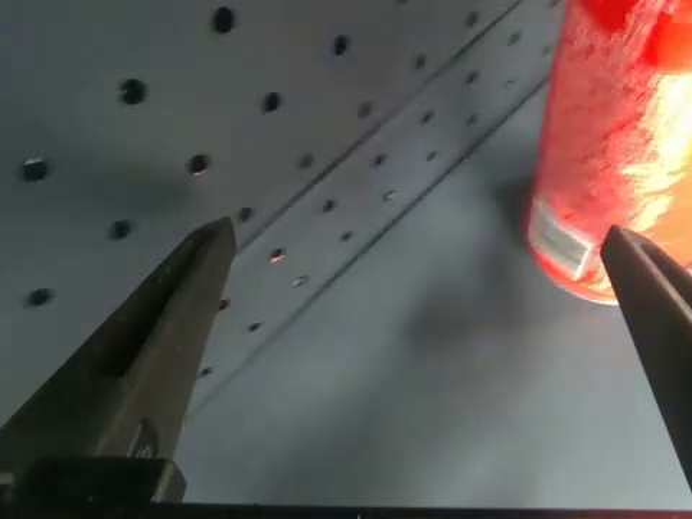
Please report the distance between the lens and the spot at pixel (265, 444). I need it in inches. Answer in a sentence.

Measured from the camera, the spot at pixel (265, 444) is 7.0 in away.

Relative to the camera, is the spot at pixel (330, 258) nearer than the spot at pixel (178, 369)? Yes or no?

No

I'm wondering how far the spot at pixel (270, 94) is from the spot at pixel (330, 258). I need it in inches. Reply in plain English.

Straight-line distance, the spot at pixel (330, 258) to the spot at pixel (270, 94): 3.1 in.

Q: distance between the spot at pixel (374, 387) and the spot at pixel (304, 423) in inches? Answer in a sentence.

The distance separating the spot at pixel (374, 387) and the spot at pixel (304, 423) is roughly 1.1 in.

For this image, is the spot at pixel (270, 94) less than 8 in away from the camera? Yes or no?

Yes

